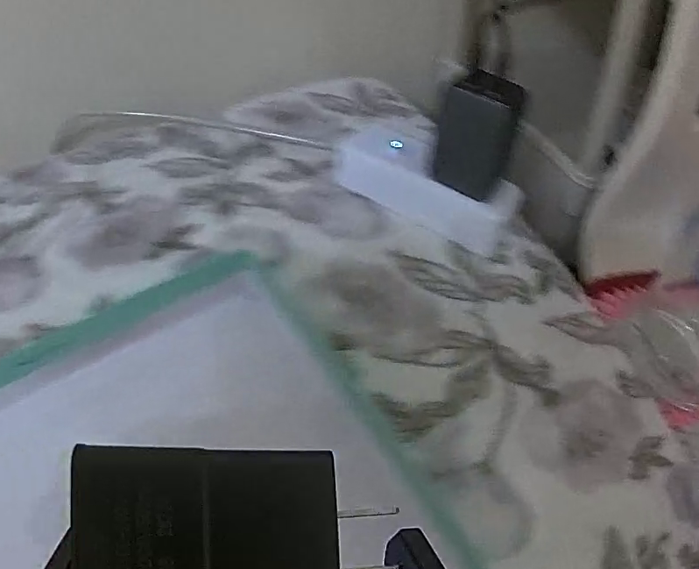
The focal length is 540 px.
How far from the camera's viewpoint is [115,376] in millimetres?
248

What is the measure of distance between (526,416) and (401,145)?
0.613 ft

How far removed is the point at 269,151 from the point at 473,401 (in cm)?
23.4

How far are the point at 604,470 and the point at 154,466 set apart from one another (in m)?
0.228

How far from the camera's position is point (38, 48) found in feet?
1.161

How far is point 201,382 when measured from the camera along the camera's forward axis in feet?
0.817

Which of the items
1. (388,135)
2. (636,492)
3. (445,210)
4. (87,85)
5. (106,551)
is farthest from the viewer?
(87,85)

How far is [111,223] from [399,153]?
192 mm

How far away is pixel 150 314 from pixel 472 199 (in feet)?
0.641

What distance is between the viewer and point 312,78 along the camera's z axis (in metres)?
0.492

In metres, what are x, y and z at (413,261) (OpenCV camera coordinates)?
(0.038, -0.014, 0.319)

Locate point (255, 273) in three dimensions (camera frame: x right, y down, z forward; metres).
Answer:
(-0.048, -0.006, 0.274)

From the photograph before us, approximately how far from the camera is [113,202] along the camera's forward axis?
343 millimetres

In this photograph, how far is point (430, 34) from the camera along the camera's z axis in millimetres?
512

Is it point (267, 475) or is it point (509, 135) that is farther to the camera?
point (509, 135)

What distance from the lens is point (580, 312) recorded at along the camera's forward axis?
1.002 feet

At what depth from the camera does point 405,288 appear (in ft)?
0.996

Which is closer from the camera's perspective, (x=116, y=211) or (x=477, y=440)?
(x=477, y=440)

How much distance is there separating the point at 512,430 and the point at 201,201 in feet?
0.774

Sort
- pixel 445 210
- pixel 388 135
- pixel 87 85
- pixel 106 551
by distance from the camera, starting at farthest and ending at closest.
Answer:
pixel 87 85
pixel 388 135
pixel 445 210
pixel 106 551

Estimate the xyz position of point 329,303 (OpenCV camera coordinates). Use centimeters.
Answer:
(-1.1, 1.0, 29.2)

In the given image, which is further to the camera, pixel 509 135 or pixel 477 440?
pixel 509 135

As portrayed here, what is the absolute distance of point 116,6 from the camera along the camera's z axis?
36.7 centimetres
